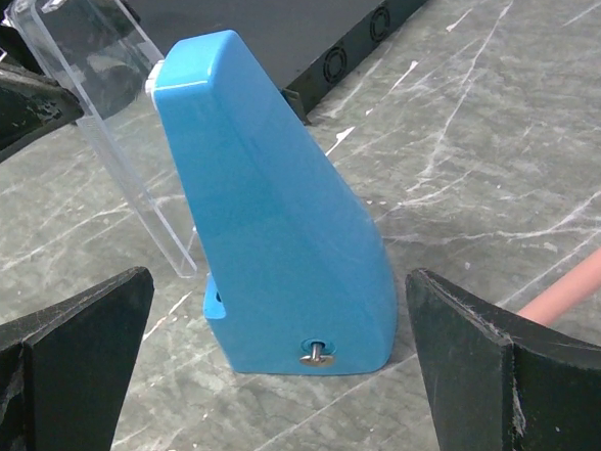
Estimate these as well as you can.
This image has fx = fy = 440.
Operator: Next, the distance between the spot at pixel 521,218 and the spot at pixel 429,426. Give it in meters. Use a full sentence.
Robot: The straight-line distance between the spot at pixel 521,218 and the spot at pixel 429,426 is 0.159 m.
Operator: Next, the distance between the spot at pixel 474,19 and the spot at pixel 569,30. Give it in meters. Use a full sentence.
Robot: The straight-line distance between the spot at pixel 474,19 and the spot at pixel 569,30 is 0.096 m.
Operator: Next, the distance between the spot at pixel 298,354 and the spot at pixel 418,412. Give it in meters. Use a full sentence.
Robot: The straight-line distance between the spot at pixel 298,354 and the spot at pixel 418,412 is 0.075 m.
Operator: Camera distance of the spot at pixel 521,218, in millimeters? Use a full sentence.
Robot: The spot at pixel 521,218 lies at roughly 313 mm from the camera.
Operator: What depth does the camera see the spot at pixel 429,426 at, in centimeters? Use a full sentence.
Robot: The estimated depth of the spot at pixel 429,426 from the camera is 24.6 cm.
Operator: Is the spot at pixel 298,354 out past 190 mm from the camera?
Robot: yes
